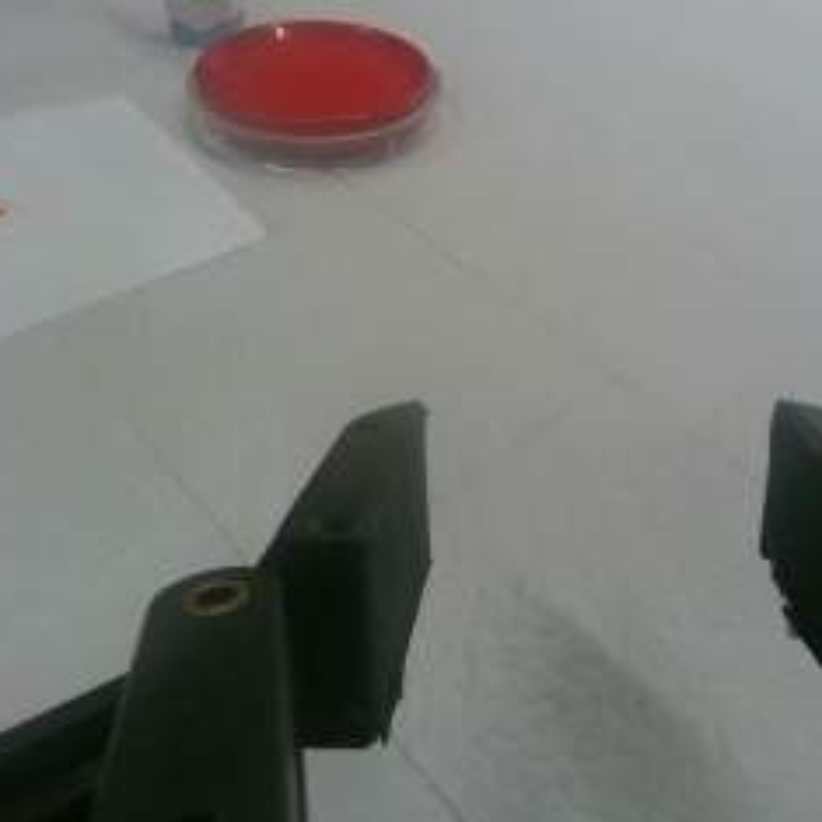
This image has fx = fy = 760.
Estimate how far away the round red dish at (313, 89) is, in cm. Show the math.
Physical span: about 7.4 cm
Opposite edges: (194, 90), (435, 90)
Span in pixels = 435 - 194 = 241 px
Depth = focal length * physical span / span in pixels = 760 * 7.4 / 241 = 23.3 cm
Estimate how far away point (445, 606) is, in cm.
13.9
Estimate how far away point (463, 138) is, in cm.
25.4
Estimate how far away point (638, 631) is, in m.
0.14
